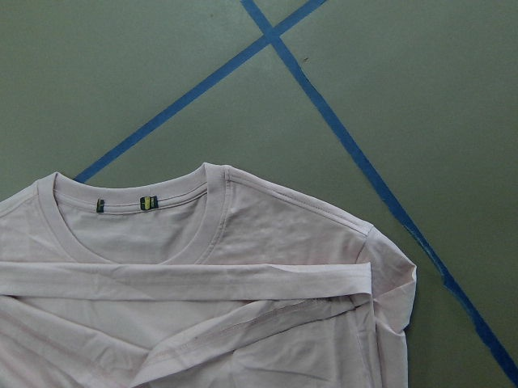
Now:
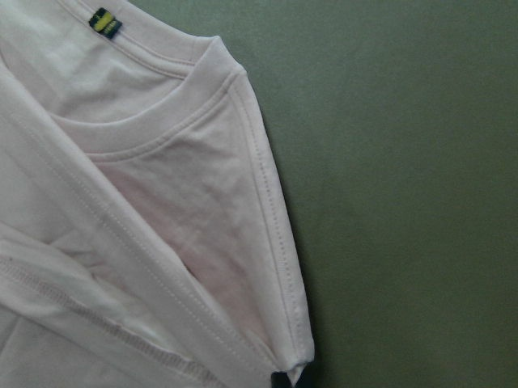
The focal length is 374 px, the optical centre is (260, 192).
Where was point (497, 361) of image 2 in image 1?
out of view
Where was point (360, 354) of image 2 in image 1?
out of view
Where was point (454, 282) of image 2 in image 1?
out of view
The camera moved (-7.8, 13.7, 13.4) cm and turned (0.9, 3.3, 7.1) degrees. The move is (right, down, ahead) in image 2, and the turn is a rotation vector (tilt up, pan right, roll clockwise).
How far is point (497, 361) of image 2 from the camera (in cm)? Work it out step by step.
Match in image 1: out of view, so can't triangulate
Depth by eye ≈ 17.0 cm
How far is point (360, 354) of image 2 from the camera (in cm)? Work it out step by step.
Match in image 1: out of view, so can't triangulate
Depth by eye ≈ 17.9 cm
